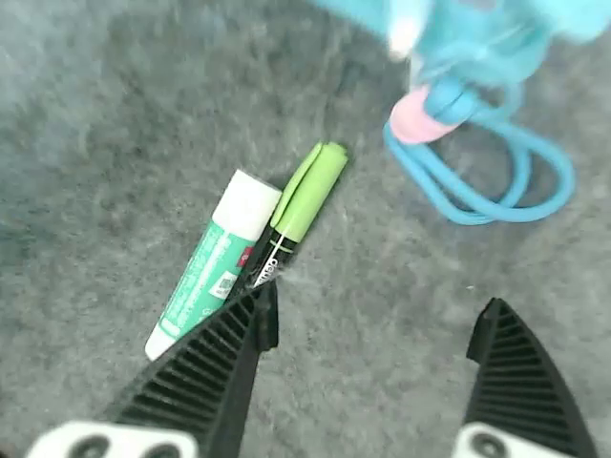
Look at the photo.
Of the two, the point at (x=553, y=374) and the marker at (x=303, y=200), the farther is the marker at (x=303, y=200).
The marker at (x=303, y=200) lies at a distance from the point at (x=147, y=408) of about 4.1 inches.
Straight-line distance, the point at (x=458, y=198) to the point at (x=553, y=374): 3.9 inches.
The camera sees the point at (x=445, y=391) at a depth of 7.6 inches.
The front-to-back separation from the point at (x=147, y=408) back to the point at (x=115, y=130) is 3.7 inches.
